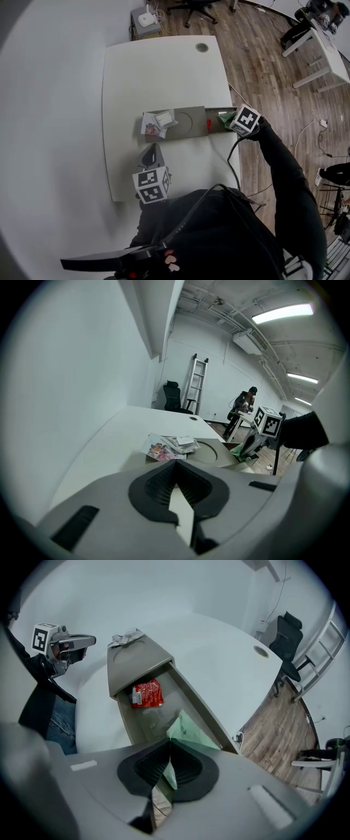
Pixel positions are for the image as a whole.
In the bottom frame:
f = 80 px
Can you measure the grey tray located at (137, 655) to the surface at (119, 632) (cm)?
40.4 cm
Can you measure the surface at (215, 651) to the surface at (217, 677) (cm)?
10.1 cm
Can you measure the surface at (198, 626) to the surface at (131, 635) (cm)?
32.0 cm
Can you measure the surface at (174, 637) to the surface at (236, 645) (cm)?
22.7 cm
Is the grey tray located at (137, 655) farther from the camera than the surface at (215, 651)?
No
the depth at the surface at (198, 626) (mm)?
305 mm
